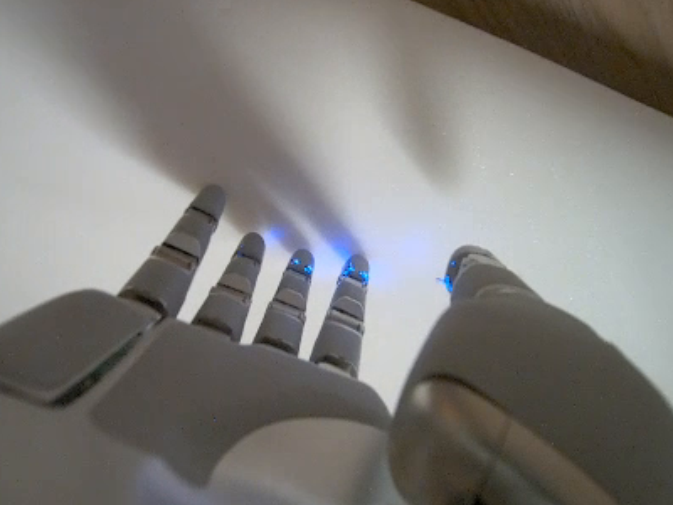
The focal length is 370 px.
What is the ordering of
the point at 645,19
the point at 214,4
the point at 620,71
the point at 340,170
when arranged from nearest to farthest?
1. the point at 214,4
2. the point at 340,170
3. the point at 645,19
4. the point at 620,71

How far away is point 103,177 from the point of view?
0.144m

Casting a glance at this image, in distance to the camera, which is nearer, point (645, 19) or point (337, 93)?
point (337, 93)

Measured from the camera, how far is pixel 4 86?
0.132 metres

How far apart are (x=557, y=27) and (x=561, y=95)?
0.264ft

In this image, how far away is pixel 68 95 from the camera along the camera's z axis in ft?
0.436

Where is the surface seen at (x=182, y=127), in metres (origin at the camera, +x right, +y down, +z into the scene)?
(-0.060, -0.045, 0.140)

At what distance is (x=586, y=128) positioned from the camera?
0.154m

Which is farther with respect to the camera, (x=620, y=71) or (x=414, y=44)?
(x=620, y=71)

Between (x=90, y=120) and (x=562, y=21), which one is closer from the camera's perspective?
(x=90, y=120)

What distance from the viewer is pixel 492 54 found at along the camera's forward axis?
0.141m

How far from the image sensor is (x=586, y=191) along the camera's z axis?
16.1 cm

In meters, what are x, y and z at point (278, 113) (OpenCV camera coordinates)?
(-0.023, -0.049, 0.142)

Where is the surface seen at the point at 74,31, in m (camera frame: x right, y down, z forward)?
(-0.092, -0.072, 0.124)

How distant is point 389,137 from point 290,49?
1.86 inches

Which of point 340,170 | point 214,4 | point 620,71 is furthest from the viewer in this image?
point 620,71

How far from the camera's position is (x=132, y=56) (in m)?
0.129

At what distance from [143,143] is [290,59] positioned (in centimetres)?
6.4

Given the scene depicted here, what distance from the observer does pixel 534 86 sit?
0.147 m

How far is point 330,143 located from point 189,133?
0.181ft

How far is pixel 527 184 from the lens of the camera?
159mm

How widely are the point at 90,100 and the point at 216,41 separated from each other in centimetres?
5.3

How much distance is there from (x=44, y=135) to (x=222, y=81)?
0.075 metres
